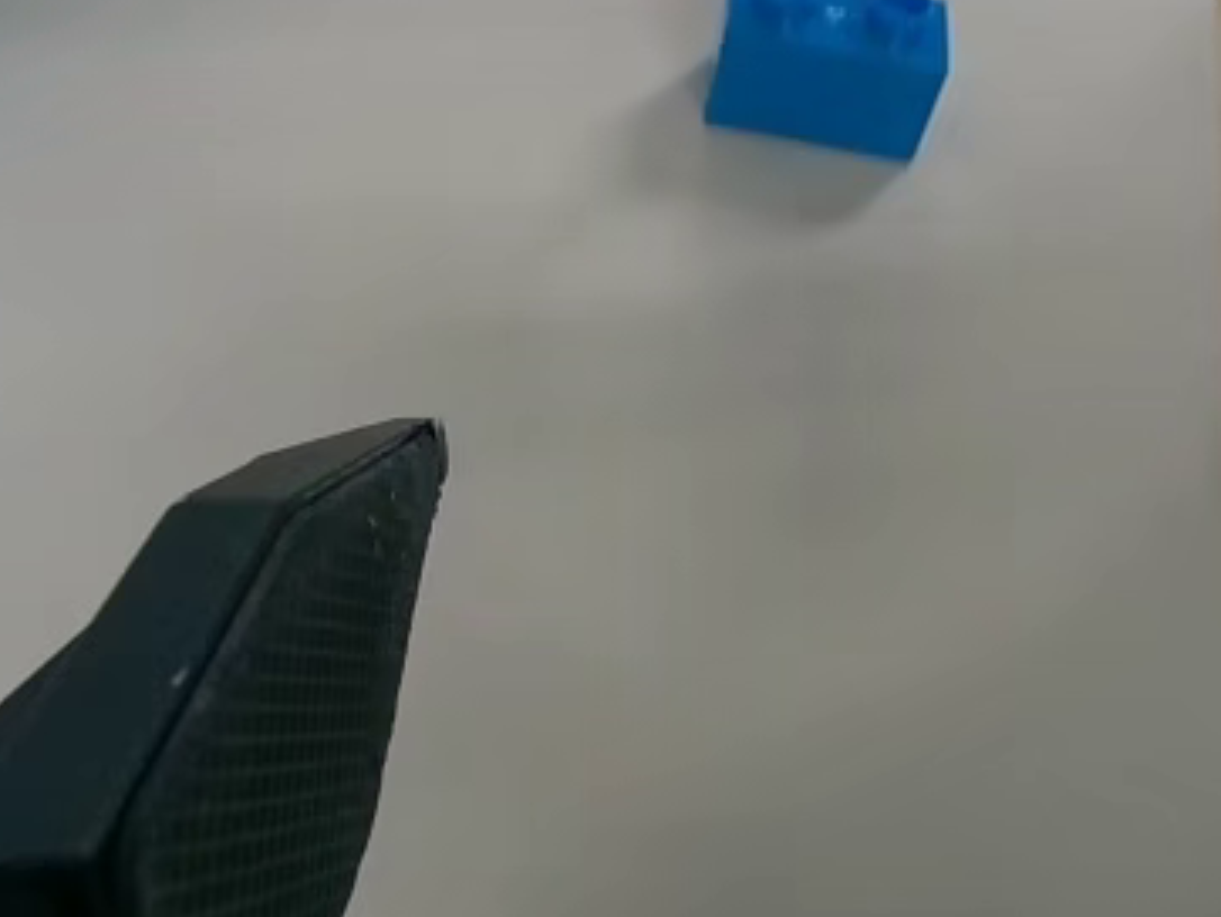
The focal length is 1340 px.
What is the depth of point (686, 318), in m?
0.174
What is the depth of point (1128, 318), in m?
0.189
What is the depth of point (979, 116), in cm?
20.7
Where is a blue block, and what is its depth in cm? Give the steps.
Position in the image: (834, 62)
Edges: (721, 38), (946, 79)
Size in the image = √((946 - 721)² + (79 - 38)²) = 229 px
True size ≈ 3.2 cm
Depth = focal length × true size / size in the image = 1340 × 3.2 / 229 = 18.7 cm
